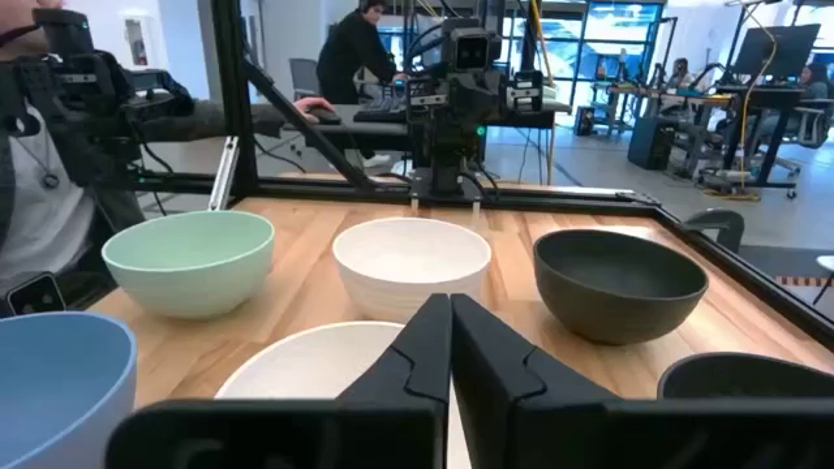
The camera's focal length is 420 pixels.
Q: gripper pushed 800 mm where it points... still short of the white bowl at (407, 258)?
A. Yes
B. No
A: B. No
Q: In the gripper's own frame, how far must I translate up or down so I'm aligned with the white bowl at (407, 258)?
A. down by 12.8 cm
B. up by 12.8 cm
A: A. down by 12.8 cm
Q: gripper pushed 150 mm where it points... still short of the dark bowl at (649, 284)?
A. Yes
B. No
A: A. Yes
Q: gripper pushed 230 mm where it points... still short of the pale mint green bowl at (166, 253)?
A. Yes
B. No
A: A. Yes
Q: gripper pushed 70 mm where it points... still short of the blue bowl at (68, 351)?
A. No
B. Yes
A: B. Yes
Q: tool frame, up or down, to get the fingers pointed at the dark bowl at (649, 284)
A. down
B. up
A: A. down
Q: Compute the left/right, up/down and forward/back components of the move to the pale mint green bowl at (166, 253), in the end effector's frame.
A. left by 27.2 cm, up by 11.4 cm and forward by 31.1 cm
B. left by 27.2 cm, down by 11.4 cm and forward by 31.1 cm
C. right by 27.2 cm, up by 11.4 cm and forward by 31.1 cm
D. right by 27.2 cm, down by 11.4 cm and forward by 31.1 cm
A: B. left by 27.2 cm, down by 11.4 cm and forward by 31.1 cm
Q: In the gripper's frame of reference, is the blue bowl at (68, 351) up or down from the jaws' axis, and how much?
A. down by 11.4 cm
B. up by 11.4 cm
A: A. down by 11.4 cm
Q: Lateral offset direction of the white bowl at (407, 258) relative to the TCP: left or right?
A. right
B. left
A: B. left
